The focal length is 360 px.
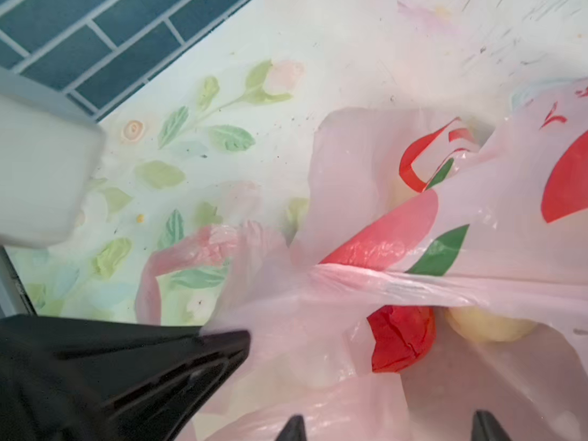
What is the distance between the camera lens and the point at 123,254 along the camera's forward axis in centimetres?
37.0

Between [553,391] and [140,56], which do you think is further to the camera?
[140,56]

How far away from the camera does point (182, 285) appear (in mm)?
338

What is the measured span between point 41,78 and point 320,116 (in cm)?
28.6

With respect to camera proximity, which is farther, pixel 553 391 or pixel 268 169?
pixel 268 169

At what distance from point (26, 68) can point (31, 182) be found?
0.42 m

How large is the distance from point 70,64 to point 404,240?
1.437 feet

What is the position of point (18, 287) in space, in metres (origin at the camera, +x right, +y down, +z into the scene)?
(-0.233, 0.056, 0.389)

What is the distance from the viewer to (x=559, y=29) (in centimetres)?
30.9

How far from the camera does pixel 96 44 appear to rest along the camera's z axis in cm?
44.6

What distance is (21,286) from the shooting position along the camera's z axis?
391 mm

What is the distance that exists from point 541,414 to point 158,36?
52.1 centimetres

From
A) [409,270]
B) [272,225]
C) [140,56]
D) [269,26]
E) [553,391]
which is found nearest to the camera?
[409,270]

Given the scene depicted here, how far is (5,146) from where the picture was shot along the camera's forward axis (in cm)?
7.9

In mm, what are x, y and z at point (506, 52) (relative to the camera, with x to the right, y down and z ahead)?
(209, -156, 319)

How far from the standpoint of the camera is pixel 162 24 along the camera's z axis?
466 mm

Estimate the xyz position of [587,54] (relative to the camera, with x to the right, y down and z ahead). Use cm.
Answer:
(27.8, -14.9, 28.9)

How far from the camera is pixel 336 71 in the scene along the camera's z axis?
37.8 centimetres

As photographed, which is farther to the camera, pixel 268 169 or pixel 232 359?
pixel 268 169

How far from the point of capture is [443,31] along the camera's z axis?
0.35 m

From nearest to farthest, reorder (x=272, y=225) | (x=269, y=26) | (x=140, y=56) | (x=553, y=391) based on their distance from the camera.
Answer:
1. (x=553, y=391)
2. (x=272, y=225)
3. (x=269, y=26)
4. (x=140, y=56)

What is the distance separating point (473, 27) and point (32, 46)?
0.43 metres

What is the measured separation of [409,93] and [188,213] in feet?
0.77
